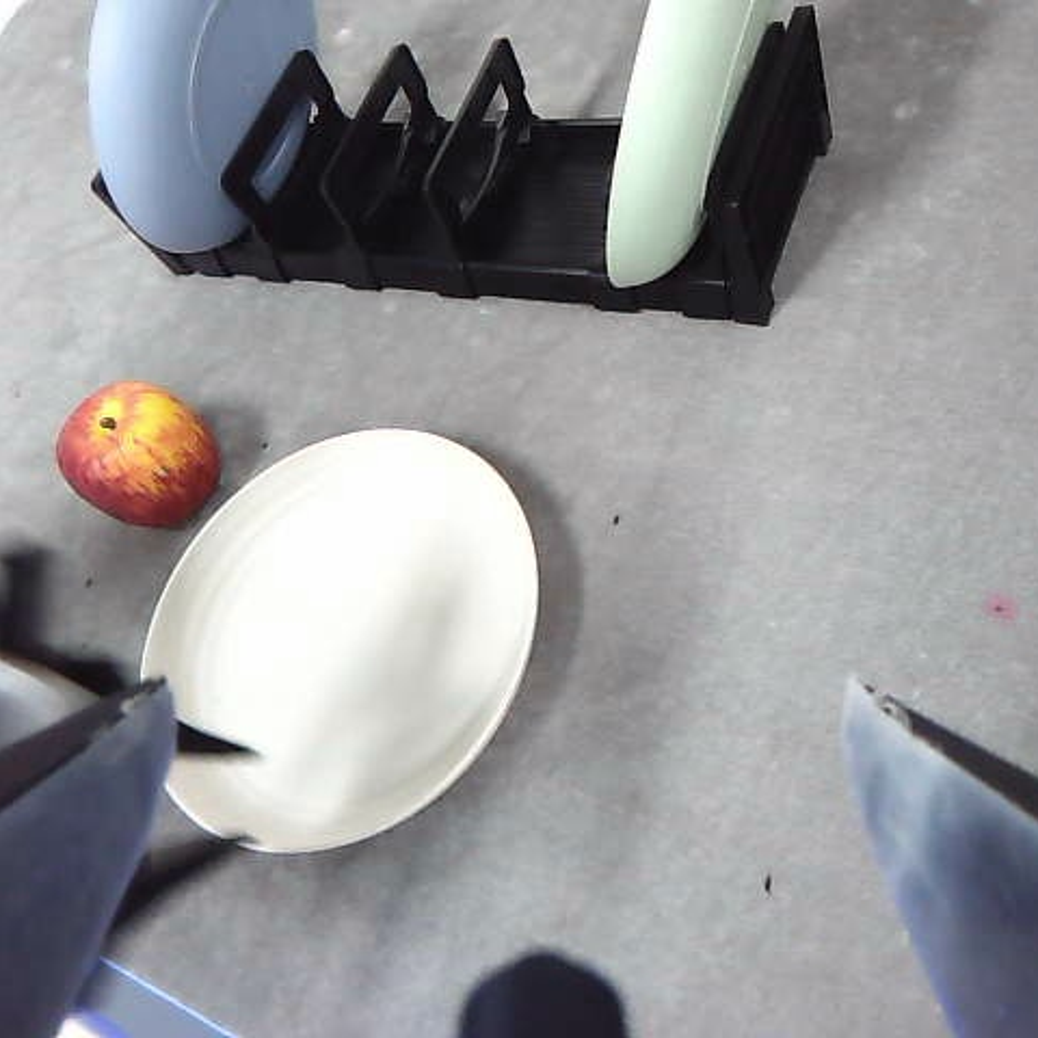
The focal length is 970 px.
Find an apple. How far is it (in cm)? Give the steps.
Position in the image: (137, 453)
Endpoints: (78, 408), (204, 503)
Size in the image = √((204 - 78)² + (503 - 408)²) = 158 px
Actual size ≈ 7.8 cm
Distance = focal length · actual size / size in the image = 970 · 7.8 / 158 = 47.9 cm
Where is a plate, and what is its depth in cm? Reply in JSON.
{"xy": [344, 621], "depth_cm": 46.7}
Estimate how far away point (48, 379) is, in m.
0.63
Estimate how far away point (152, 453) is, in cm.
48.9
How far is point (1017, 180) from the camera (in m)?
0.45
